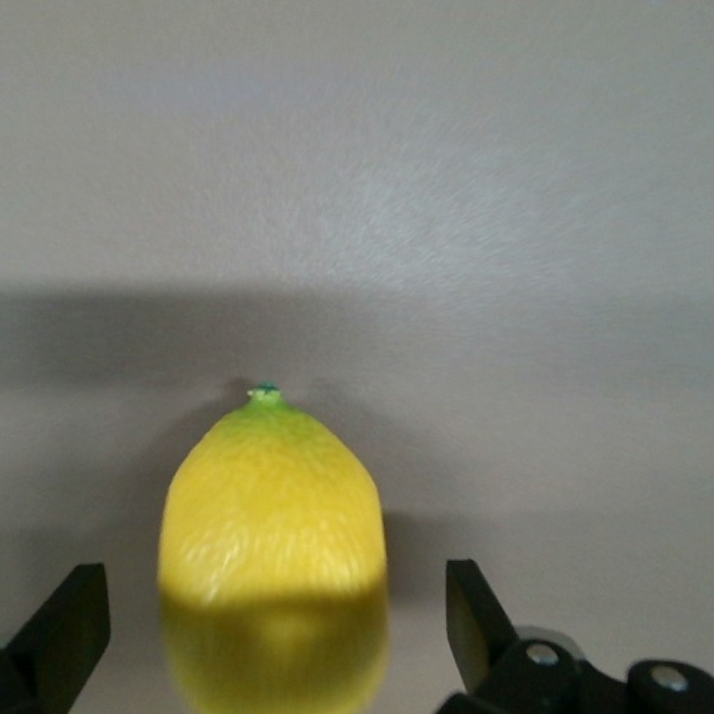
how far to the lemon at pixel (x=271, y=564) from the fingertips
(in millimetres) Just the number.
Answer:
44
